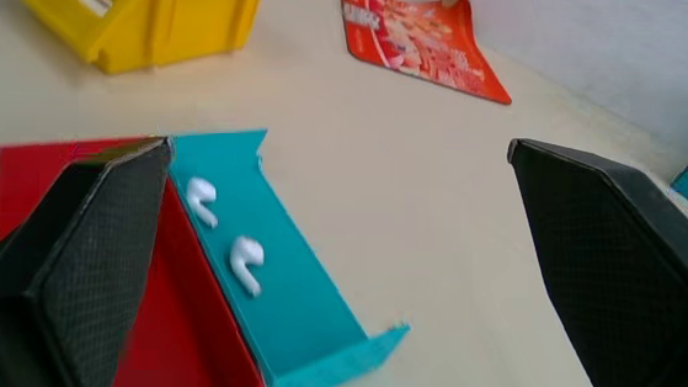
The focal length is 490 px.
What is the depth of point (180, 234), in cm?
23.3
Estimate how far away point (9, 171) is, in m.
0.234
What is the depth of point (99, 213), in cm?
6.8
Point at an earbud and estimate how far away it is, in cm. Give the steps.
Position in the image: (245, 252)
Endpoints: (247, 237), (247, 290)
Apparent size = 290 - 237 = 53 px
Real size ≈ 2.8 cm
Depth = focal length * real size / apparent size = 490 * 2.8 / 53 = 25.9 cm
